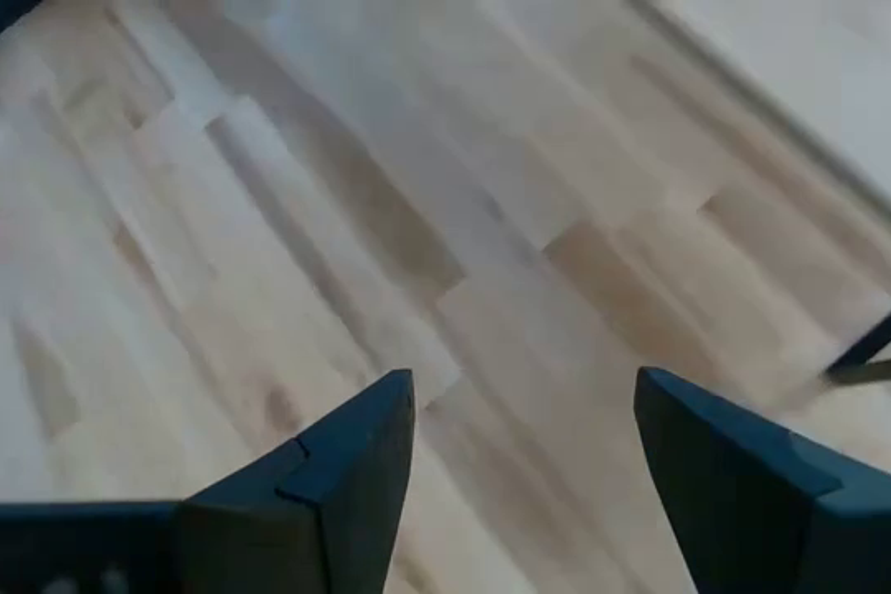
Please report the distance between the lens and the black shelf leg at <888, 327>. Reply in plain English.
In this image, the depth of the black shelf leg at <888, 327> is roughly 30.8cm.
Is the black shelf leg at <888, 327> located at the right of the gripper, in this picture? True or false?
True
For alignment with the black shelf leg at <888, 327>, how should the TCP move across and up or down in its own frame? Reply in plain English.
The alignment correction needed for the black shelf leg at <888, 327> in the end effector's frame is 22.5cm to the right and 6.9cm down.
